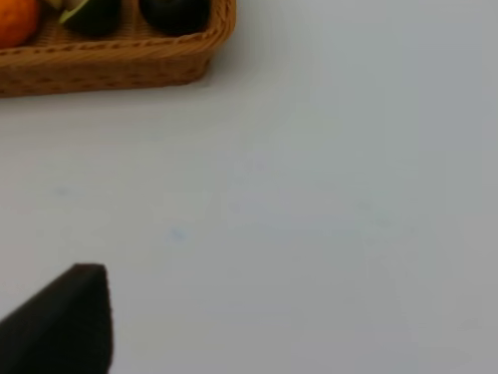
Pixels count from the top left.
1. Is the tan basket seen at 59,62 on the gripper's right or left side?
left
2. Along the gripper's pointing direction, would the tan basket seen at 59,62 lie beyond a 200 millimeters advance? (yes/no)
yes
